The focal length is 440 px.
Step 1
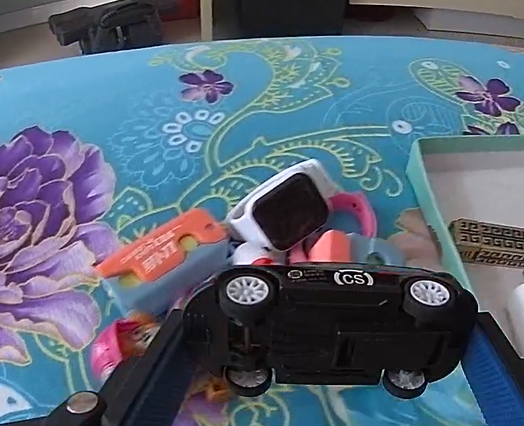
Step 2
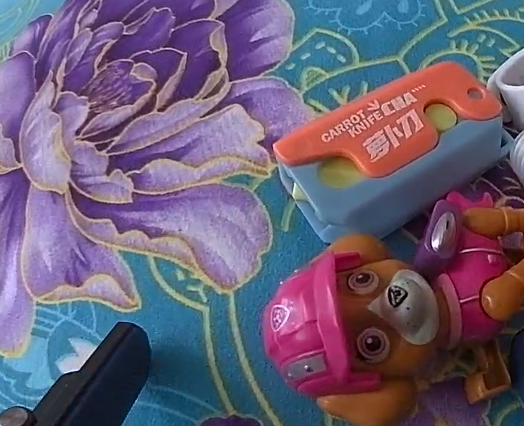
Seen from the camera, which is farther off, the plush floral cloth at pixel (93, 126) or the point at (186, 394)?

the plush floral cloth at pixel (93, 126)

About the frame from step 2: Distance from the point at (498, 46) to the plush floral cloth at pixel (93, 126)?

0.169 m

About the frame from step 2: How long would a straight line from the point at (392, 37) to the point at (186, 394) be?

0.147 m

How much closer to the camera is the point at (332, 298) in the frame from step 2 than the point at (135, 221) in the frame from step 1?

0.173 m

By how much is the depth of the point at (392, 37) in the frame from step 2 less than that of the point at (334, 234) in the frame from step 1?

0.048 m

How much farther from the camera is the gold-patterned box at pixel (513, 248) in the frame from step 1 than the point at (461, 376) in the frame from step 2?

0.118 m

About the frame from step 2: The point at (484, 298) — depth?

0.090 m

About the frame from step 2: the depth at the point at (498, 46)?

0.148 m

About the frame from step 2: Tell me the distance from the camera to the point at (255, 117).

0.152 m

